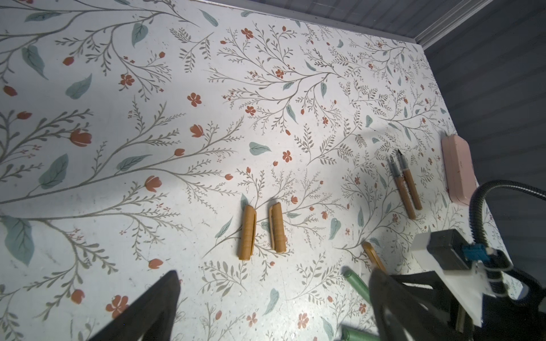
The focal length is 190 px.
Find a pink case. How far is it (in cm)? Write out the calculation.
Pixel: (455, 149)
Edge pixels: (454, 134), (465, 205)
Size in the image = √((465 - 454)² + (205 - 134)²) = 72 px
Real size ≈ 16.6 cm
Distance from the camera = focal length × real size / size in the image = 190 × 16.6 / 72 = 43.8 cm
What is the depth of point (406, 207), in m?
0.369
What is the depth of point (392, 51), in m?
0.498
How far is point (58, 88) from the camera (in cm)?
18.3
